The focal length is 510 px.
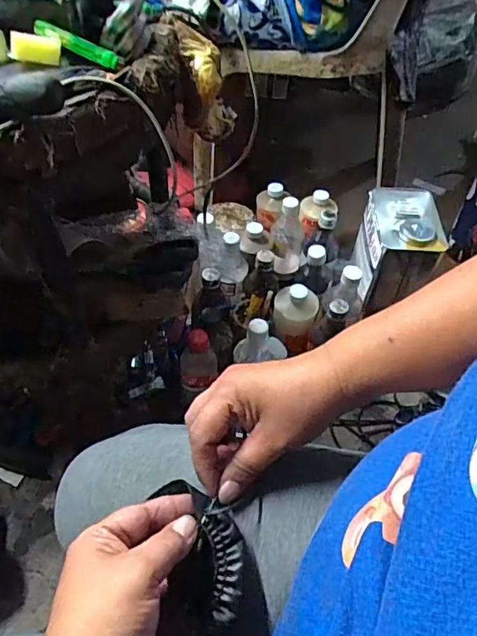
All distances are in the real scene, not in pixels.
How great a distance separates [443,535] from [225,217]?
3.073 ft

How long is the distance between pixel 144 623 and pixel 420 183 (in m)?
1.231

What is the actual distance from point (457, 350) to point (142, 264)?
37.9 centimetres

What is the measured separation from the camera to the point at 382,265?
0.856 metres

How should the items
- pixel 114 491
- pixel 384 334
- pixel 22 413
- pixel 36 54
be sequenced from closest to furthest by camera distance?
1. pixel 384 334
2. pixel 114 491
3. pixel 36 54
4. pixel 22 413

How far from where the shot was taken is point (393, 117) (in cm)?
100.9

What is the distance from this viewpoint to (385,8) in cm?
82.9

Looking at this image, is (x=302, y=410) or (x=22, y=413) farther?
(x=22, y=413)

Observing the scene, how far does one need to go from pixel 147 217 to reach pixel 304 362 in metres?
0.424

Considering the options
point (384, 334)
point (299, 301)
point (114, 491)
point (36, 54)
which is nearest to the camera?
point (384, 334)

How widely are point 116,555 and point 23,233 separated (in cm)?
28.1

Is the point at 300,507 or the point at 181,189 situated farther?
the point at 181,189

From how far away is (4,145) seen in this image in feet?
1.208

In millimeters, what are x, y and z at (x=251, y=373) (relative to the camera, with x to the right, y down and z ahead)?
(9, 39, 352)

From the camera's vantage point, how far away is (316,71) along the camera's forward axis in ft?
2.884

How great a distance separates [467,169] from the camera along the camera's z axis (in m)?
1.328

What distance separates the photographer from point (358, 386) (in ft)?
1.113

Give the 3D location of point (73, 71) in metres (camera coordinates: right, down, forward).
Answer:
(-0.139, -0.208, 0.430)

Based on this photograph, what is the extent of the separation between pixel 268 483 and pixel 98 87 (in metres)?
0.335

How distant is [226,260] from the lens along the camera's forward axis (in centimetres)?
90.1

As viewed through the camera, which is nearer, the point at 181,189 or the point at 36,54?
the point at 36,54

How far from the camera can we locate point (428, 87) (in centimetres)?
146.6

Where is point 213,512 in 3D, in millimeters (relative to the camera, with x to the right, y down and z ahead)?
(-16, 127, 335)
